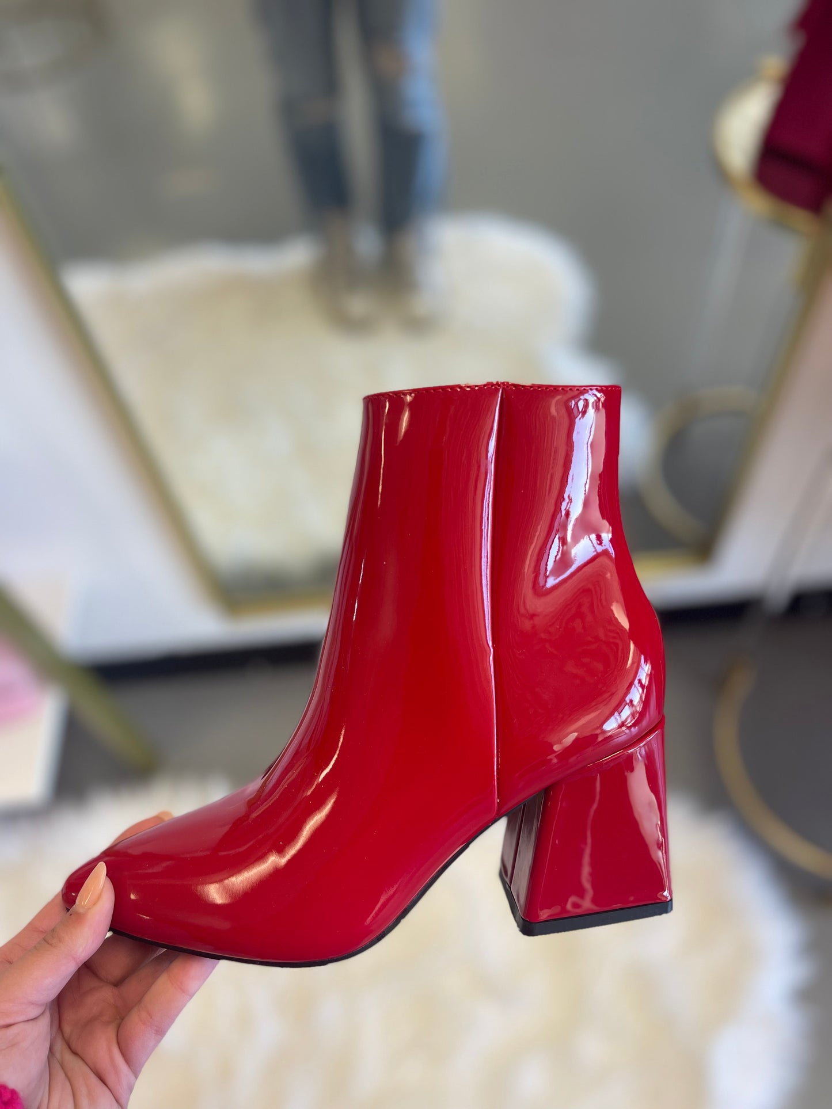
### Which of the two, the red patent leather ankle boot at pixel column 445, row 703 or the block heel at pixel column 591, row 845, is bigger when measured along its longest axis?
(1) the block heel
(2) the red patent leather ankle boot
2

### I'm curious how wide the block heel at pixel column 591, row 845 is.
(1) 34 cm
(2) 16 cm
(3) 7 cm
3

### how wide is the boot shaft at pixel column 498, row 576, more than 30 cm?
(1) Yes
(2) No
2

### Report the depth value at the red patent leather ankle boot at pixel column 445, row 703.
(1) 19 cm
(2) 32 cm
2

